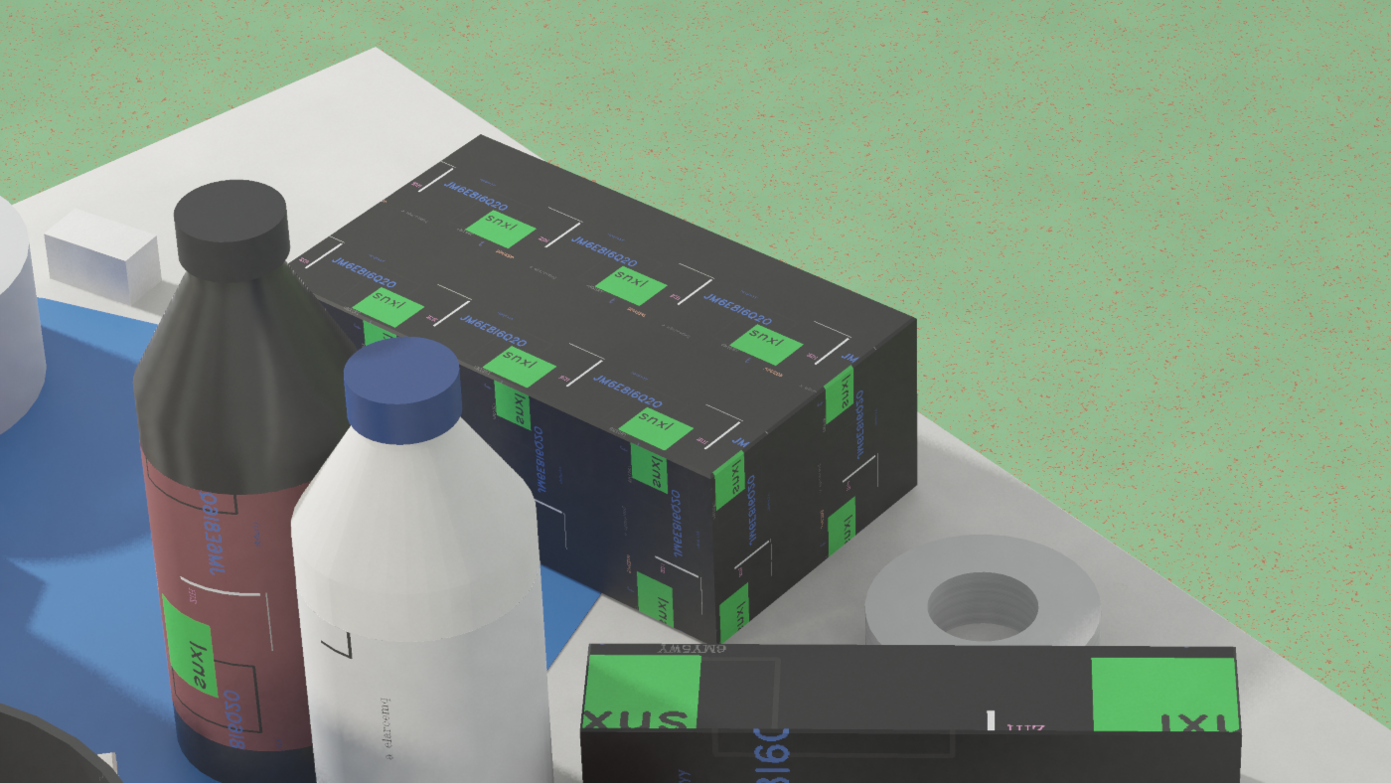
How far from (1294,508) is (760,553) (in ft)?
5.10

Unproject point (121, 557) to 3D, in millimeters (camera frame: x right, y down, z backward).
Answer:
(-172, 50, -1420)

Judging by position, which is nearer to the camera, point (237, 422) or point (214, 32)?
point (237, 422)

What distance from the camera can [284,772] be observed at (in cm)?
132.6

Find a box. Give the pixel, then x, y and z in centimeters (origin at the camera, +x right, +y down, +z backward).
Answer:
[640, 379], at (-1.6, -0.4, -137.7)

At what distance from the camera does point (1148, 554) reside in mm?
2859

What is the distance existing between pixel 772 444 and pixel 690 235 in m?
0.10

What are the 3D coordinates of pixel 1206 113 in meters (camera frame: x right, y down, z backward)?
(0.352, -0.191, -3.254)

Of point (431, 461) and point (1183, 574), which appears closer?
point (431, 461)

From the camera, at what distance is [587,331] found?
139.8cm

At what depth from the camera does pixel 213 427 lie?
1.26 metres

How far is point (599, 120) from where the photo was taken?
10.733ft

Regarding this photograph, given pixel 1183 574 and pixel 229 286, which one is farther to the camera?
pixel 1183 574

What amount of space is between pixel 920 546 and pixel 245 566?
212 mm

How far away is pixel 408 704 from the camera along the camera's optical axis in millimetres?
1245

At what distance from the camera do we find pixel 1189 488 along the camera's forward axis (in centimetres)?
291.1

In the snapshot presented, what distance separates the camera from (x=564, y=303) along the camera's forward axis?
1410 mm

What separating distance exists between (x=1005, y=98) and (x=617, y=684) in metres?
2.02
